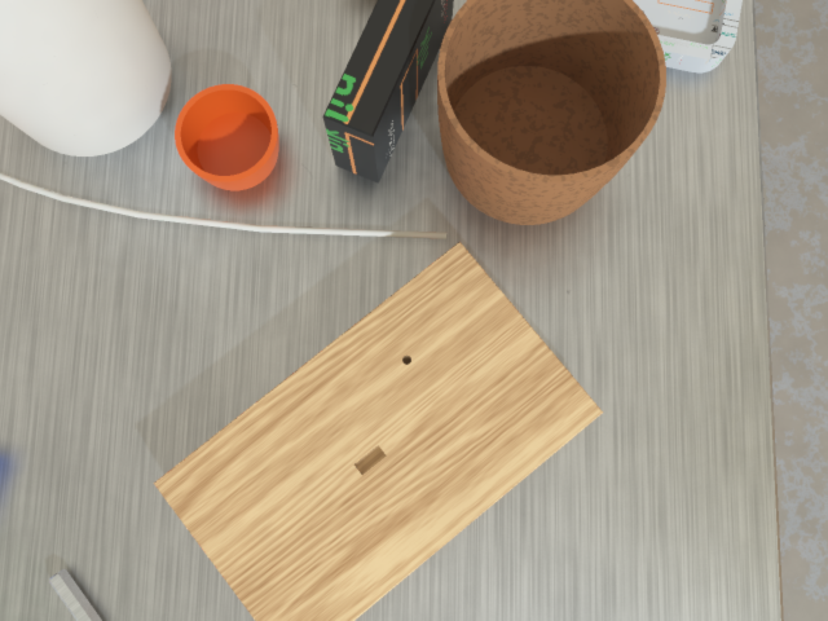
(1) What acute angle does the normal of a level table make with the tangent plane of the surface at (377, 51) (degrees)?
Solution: 90 degrees
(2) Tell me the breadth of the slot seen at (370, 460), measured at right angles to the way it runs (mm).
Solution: 6 mm
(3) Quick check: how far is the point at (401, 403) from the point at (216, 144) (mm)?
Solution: 164 mm
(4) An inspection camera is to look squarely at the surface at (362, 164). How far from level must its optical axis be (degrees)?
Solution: 0 degrees
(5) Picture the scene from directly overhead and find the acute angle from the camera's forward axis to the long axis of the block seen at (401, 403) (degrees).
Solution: 51 degrees
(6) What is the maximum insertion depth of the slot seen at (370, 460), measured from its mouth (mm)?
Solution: 4 mm
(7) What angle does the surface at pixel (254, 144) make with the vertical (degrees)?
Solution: 90 degrees
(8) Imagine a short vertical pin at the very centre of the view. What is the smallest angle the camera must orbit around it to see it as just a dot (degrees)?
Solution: 10 degrees
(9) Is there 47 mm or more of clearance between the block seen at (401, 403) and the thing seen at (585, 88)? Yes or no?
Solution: No
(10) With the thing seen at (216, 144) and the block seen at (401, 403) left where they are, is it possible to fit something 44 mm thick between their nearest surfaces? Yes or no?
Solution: Yes
